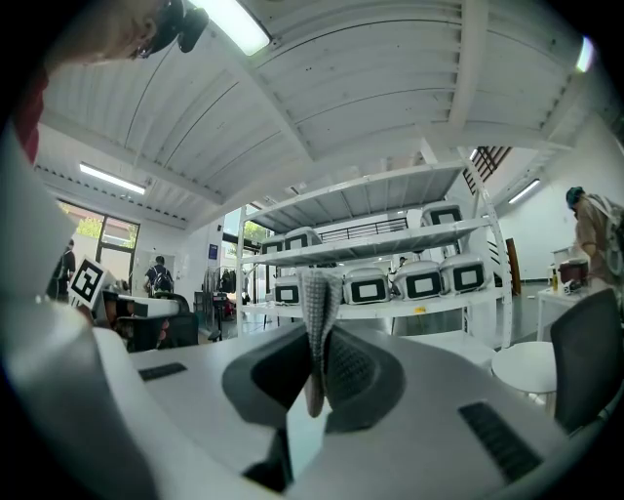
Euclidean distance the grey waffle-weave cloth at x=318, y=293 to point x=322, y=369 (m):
0.06
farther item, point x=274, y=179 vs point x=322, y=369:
point x=274, y=179
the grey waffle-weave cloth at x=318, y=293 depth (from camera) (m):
0.08
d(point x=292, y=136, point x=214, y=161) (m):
1.28
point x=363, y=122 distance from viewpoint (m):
1.36
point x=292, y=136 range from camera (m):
1.34
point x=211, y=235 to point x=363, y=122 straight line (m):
4.63
